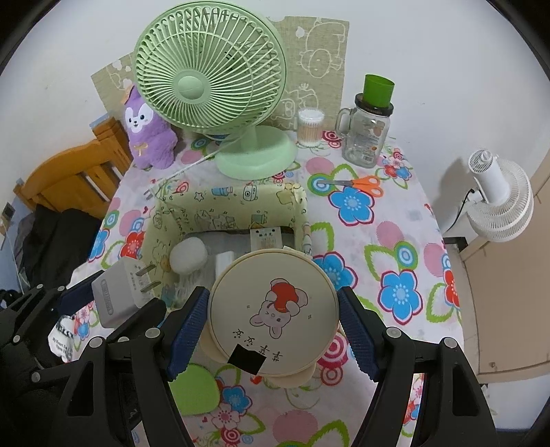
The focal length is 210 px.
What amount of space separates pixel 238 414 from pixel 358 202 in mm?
375

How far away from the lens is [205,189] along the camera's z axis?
249 mm

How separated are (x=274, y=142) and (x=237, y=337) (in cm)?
38.5

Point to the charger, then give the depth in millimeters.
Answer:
(119,292), 109 millimeters

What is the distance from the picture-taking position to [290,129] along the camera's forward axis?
465mm

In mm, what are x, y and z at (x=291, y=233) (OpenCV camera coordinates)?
(26, -3, 306)

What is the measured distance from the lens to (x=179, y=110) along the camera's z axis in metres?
0.23

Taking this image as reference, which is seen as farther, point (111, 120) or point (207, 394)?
point (111, 120)

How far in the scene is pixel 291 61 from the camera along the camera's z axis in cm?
31.8

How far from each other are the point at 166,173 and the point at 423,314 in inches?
22.08

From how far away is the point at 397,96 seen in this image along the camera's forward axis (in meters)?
0.36

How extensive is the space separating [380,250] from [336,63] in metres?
0.38

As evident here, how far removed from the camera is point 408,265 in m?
0.28

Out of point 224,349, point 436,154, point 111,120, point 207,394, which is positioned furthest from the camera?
point 436,154

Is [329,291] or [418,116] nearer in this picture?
[329,291]

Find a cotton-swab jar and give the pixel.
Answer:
[309, 127]

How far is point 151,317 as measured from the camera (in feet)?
0.36

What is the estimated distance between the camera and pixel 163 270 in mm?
246

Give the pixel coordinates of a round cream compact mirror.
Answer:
[273, 309]

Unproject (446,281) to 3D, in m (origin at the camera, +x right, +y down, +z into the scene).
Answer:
(0.288, 0.077, 0.258)
